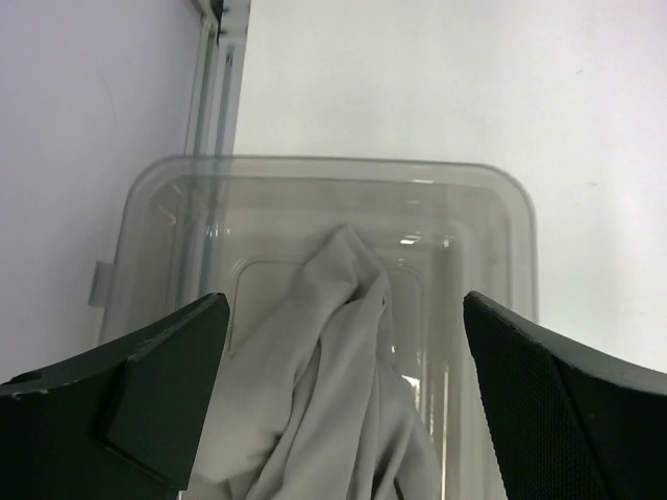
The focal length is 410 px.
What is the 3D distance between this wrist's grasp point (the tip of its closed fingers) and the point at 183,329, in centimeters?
5.8

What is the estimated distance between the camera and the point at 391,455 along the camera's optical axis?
0.267m

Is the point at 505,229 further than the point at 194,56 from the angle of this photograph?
No

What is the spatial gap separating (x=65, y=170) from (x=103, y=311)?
106 millimetres

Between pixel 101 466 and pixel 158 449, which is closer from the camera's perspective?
pixel 101 466

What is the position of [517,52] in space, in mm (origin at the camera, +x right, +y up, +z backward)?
(181, 201, -409)

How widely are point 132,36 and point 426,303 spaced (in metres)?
0.352

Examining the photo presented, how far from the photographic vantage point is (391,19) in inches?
16.98

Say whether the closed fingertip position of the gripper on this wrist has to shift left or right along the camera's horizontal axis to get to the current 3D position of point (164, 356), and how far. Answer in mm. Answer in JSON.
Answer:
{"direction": "left", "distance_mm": 44}

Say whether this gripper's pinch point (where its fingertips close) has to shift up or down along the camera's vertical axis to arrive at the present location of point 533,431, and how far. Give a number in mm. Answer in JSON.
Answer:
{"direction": "down", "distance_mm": 23}

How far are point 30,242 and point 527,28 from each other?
18.76 inches

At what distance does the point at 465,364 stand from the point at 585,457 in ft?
0.956

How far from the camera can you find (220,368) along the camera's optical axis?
28.8 cm

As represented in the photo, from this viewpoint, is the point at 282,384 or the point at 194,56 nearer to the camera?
the point at 282,384

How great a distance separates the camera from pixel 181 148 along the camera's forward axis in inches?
17.19

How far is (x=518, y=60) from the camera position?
0.407 meters

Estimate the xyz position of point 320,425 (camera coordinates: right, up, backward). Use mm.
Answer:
(-12, -111, -258)

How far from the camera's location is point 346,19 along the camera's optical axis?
1.433ft

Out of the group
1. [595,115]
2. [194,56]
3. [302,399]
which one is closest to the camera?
[302,399]

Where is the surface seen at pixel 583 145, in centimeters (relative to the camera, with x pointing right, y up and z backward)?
(23.2, 10.0, -38.2)

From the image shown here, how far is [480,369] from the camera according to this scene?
0.431 feet

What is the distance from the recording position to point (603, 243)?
0.362m

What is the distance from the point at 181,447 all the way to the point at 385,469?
0.193 m

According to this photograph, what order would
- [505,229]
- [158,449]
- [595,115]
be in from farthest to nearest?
[595,115] > [505,229] > [158,449]

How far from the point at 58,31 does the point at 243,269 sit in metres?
0.226

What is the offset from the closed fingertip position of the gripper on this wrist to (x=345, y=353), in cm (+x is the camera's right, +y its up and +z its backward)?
(0.4, -5.3, -13.5)

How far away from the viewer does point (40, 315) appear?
26.5 centimetres
